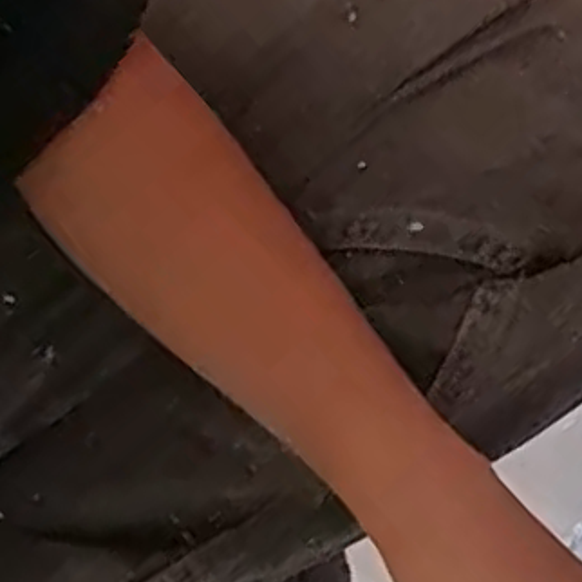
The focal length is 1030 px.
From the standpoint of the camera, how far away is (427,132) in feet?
1.096

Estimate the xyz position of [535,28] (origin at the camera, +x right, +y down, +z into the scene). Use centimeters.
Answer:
(8.0, -8.6, 32.5)

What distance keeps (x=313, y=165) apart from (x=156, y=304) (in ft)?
0.226

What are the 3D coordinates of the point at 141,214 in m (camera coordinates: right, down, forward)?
(-0.047, -0.024, 0.327)

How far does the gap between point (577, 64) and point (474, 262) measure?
72 mm

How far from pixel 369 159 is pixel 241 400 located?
0.088 metres

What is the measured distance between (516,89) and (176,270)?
0.123 meters

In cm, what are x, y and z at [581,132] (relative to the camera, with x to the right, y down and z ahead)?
(9.0, -4.9, 31.2)

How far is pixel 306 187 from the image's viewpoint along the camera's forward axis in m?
0.339

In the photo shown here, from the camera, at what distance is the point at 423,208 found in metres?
0.328

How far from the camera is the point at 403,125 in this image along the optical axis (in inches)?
13.28

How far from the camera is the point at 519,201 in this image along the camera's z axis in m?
0.318

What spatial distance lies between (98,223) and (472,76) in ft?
0.428

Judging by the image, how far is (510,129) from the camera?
0.324 metres

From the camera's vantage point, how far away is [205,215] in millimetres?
321

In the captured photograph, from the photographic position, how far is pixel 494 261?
0.317 meters

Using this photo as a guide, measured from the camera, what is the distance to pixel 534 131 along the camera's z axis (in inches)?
12.57
